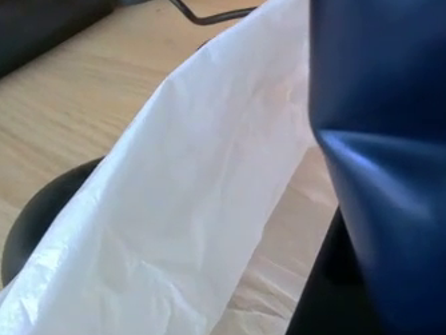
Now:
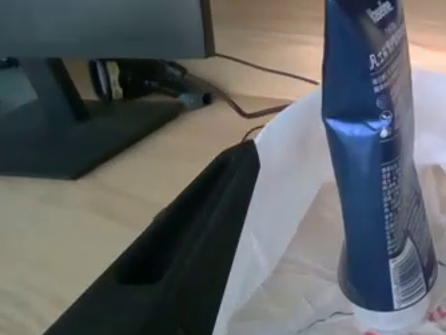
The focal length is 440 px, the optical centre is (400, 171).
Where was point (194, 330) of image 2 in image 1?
on the gripper
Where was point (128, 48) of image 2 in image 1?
out of view
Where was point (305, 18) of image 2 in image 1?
out of view
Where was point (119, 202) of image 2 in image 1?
[4, 153]
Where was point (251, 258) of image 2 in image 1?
[163, 331]
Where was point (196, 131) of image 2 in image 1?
[135, 38]
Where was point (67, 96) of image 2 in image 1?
out of view
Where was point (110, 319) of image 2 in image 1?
on the gripper
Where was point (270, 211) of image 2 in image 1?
[200, 235]
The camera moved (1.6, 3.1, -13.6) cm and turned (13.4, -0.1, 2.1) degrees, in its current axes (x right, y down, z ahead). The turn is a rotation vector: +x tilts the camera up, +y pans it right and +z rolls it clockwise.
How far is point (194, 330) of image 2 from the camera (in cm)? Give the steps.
Same point in image 1: it moves with the camera, so can't triangulate
Depth by eye ~ 8.4 cm
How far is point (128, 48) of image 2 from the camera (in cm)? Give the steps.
Same point in image 1: out of view, so can't triangulate
Depth by eye ~ 42.5 cm
